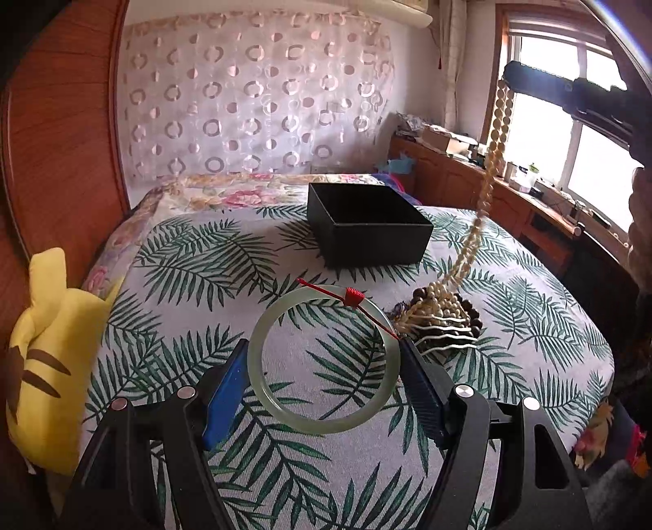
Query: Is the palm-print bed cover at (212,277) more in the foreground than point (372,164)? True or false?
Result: true
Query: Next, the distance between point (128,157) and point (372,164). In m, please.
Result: 2.22
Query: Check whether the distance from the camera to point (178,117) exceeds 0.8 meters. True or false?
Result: true
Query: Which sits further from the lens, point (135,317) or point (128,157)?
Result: point (128,157)
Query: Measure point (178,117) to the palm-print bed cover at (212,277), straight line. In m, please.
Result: 1.99
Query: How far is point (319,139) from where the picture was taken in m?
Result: 1.92
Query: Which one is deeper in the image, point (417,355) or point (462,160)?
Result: point (462,160)
